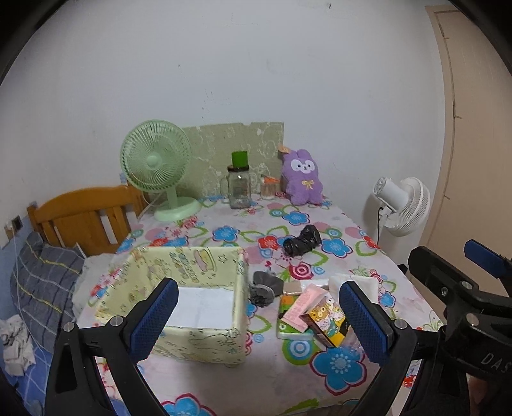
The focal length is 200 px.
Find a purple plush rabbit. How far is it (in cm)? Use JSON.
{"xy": [304, 179], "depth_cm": 64.5}
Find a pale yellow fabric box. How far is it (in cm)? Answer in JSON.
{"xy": [195, 262], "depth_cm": 30.4}
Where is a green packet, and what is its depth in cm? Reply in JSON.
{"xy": [292, 331], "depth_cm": 24.2}
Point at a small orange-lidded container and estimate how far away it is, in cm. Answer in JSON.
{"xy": [268, 189], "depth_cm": 69.4}
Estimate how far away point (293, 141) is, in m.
0.698
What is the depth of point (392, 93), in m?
0.607
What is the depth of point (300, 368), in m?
0.207
